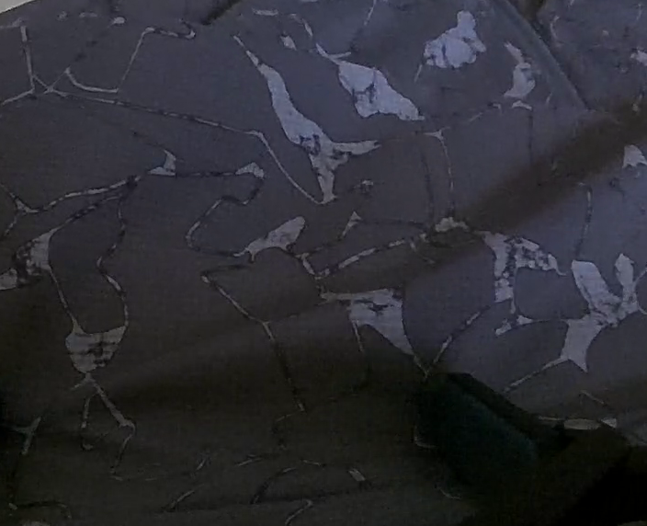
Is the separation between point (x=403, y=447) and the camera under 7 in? Yes.
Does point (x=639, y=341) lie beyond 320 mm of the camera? No.
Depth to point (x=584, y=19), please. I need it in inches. Approx. 12.1 in.
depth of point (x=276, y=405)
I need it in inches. Approx. 5.4 in.
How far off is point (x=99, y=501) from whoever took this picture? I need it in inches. Approx. 4.6 in.
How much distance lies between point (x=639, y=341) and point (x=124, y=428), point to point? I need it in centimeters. Approx. 12.7 cm.
